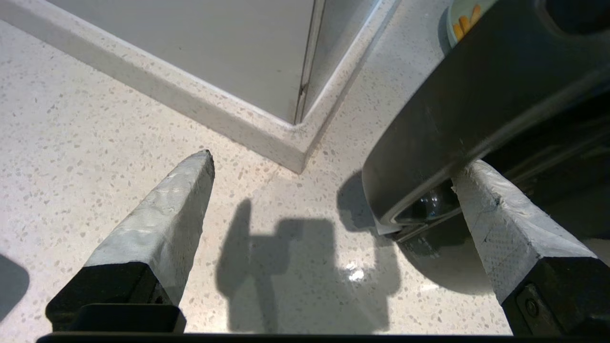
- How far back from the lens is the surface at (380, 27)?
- roughly 32.3cm
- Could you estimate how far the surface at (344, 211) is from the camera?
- roughly 26.4cm
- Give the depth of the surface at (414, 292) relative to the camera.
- roughly 24.3cm
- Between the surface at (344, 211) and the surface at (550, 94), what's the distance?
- roughly 20.0cm
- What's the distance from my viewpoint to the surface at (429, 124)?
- roughly 10.7cm
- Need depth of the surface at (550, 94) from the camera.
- roughly 7.2cm
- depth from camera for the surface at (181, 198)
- roughly 9.7cm
